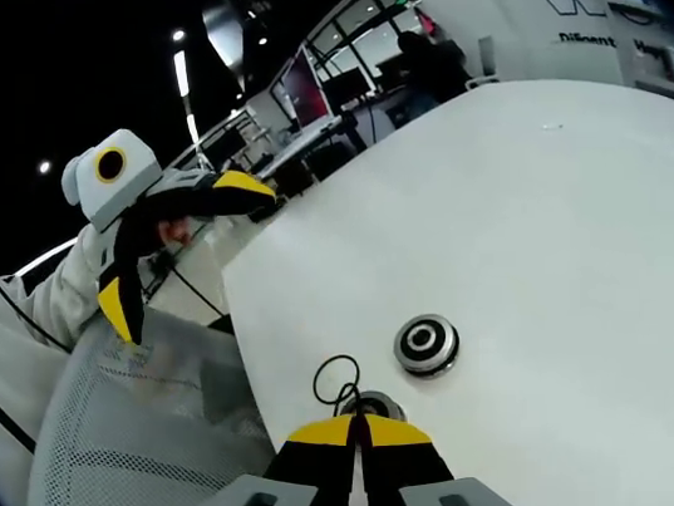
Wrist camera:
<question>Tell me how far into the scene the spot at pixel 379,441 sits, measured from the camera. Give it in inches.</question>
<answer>2.8 inches</answer>
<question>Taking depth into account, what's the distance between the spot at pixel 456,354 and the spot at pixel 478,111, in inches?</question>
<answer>25.7 inches</answer>
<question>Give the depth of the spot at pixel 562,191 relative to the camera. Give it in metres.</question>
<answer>0.202 metres</answer>
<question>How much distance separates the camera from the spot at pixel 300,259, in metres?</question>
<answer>0.389 metres</answer>
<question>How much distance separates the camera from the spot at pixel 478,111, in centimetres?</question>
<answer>54.3 centimetres</answer>
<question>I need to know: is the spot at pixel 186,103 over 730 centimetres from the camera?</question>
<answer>no</answer>
